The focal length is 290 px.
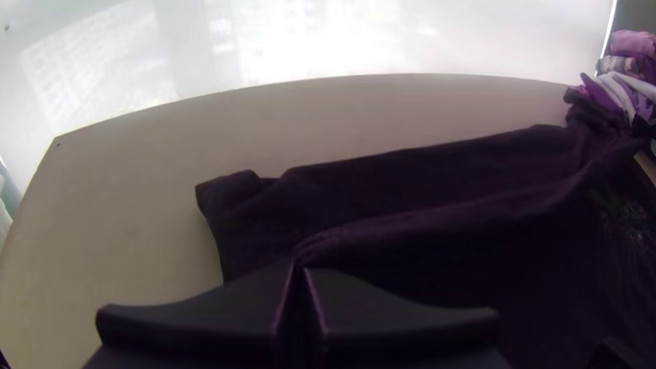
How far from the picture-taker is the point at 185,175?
22.5 cm

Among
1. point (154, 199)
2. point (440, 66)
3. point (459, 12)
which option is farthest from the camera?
point (440, 66)

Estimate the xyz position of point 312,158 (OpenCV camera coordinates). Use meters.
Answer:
(-0.013, -0.022, 0.243)

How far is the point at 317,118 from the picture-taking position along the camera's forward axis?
0.285 meters

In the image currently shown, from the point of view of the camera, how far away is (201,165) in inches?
9.17

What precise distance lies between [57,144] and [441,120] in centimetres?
47.9

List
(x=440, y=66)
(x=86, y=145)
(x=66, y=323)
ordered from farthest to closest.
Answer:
1. (x=440, y=66)
2. (x=86, y=145)
3. (x=66, y=323)

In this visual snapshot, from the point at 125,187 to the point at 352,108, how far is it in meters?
0.237

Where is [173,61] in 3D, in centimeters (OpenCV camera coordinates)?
(-26.9, -22.1, 43.0)

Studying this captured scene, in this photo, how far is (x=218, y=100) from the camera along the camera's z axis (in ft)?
1.002

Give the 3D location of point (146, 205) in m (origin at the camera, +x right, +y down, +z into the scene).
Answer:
(-0.144, 0.017, 0.200)

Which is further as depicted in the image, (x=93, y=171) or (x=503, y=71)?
(x=503, y=71)

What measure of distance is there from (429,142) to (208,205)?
205 mm

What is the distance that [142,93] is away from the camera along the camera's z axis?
1.475 ft

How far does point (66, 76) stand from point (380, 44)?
615mm

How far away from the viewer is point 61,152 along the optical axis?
0.244 metres

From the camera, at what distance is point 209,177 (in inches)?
8.80

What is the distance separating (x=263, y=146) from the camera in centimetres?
25.2

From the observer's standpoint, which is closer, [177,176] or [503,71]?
[177,176]

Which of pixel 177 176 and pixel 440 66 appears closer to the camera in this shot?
pixel 177 176

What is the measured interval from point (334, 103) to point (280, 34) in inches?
9.48

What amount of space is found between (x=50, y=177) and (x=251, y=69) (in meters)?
0.379

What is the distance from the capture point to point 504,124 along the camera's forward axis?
1.003 feet
